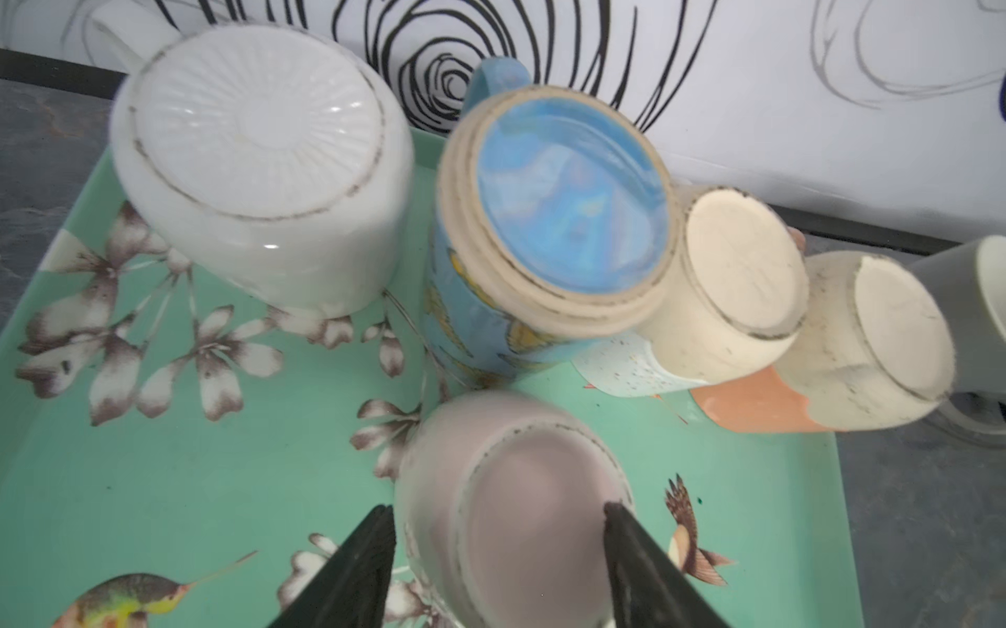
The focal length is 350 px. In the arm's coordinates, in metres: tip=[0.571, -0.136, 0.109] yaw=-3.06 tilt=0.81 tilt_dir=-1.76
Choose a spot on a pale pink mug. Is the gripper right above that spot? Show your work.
Pale pink mug: at (517, 517)
Where the gripper would land: (499, 516)
Error right in the image ≈ 0.004 m
Error up in the image ≈ 0.001 m
Image right, in the arm's axes = (cos(yaw), sin(yaw)) = (cos(-3.06), sin(-3.06)) = (-0.997, -0.082)
Image up, in the arm's axes = (-sin(yaw), cos(yaw)) = (0.082, -0.997)
Move = error right × image right + error up × image up = 0.004 × (-0.997, -0.082) + 0.001 × (0.082, -0.997) = (-0.004, -0.001) m
Target = tip + move = (0.571, -0.136) + (-0.004, -0.001) = (0.567, -0.137) m
Distance to move = √((-0.004)² + (-0.001)²) = 0.004 m
Lined up (within 0.02 m)? 0.004 < 0.02, so yes
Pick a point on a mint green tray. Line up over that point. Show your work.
Mint green tray: at (163, 489)
Where the gripper would land: (499, 516)
Error right in the image ≈ -0.123 m
Error up in the image ≈ -0.001 m
Image right, in the arm's axes = (cos(yaw), sin(yaw)) = (cos(-3.06), sin(-3.06)) = (-0.997, -0.082)
Image up, in the arm's axes = (-sin(yaw), cos(yaw)) = (0.082, -0.997)
Move = error right × image right + error up × image up = -0.123 × (-0.997, -0.082) + (-0.001) × (0.082, -0.997) = (0.123, 0.011) m
Target = tip + move = (0.571, -0.136) + (0.123, 0.011) = (0.694, -0.125) m
Distance to move = √(0.123² + 0.011²) = 0.123 m
Already lined up (within 0.02 m)? 0.123 ≥ 0.02, so no
